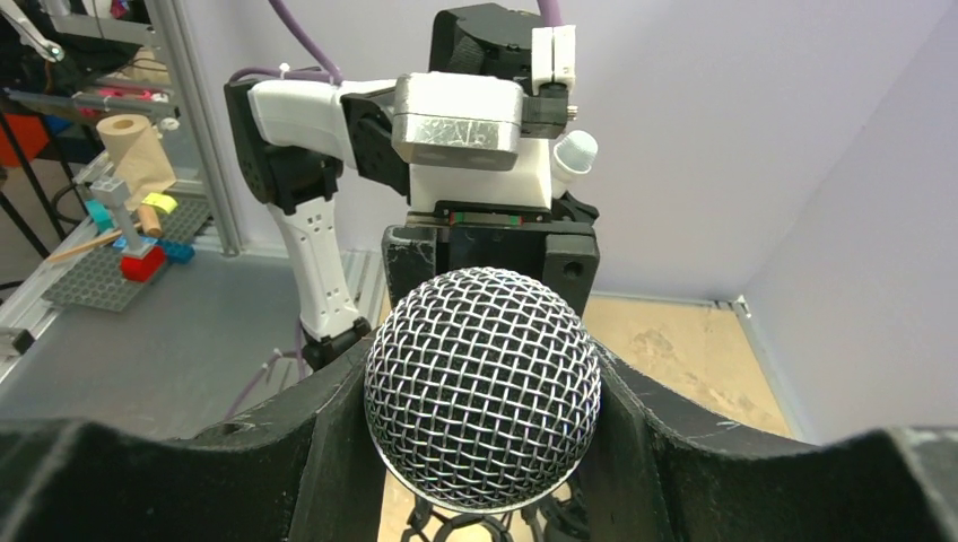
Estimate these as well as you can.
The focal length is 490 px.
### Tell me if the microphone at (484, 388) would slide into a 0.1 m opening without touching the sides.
Yes

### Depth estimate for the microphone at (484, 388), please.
0.094 m

